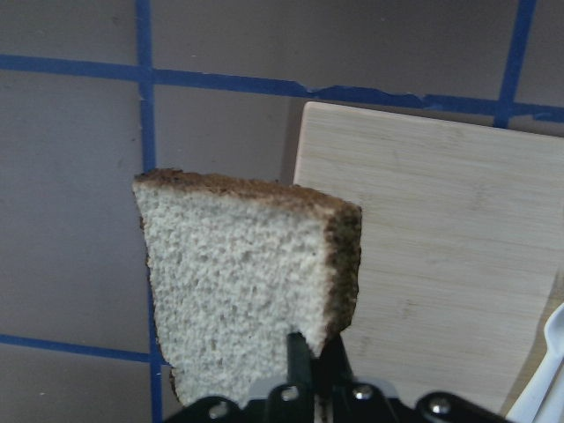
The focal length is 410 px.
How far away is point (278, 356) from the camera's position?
0.513 feet

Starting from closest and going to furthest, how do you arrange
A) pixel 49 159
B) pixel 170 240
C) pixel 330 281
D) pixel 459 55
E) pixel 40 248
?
pixel 330 281 → pixel 170 240 → pixel 459 55 → pixel 49 159 → pixel 40 248

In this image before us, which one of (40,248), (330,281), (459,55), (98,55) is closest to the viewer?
(330,281)

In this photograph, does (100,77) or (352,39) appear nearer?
(352,39)

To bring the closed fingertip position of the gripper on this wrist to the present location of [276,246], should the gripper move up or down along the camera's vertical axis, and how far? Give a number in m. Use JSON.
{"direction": "up", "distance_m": 0.045}

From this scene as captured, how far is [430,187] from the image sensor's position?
290 mm

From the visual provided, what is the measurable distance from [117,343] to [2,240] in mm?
133

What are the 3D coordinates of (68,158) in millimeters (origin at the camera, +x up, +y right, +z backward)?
(41, -167, -316)

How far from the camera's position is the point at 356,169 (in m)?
0.29

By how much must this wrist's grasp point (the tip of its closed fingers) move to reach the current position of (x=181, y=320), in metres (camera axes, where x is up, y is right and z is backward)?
(0.010, -0.057, -0.019)

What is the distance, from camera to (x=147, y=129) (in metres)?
0.30

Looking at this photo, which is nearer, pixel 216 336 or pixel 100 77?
pixel 216 336

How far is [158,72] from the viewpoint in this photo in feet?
0.94

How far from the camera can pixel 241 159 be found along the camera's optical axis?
304 millimetres

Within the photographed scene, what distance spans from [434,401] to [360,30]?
23.2 cm

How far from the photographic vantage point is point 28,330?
0.38 metres

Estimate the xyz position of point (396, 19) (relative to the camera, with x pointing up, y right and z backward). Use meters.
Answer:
(0.123, 0.072, -0.263)

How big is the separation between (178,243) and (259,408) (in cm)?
7.6

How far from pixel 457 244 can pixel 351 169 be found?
0.319 feet

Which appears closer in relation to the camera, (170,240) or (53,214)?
(170,240)

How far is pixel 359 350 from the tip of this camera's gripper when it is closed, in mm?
191

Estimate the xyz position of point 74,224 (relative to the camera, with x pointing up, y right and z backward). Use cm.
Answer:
(-1.0, -17.2, -33.6)

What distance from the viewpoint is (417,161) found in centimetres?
28.5

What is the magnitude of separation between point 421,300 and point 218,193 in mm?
223

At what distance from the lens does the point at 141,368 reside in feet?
1.25

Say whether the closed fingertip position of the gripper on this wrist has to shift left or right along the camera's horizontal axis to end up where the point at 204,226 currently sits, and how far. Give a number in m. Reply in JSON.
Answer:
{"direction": "left", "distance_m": 0.042}
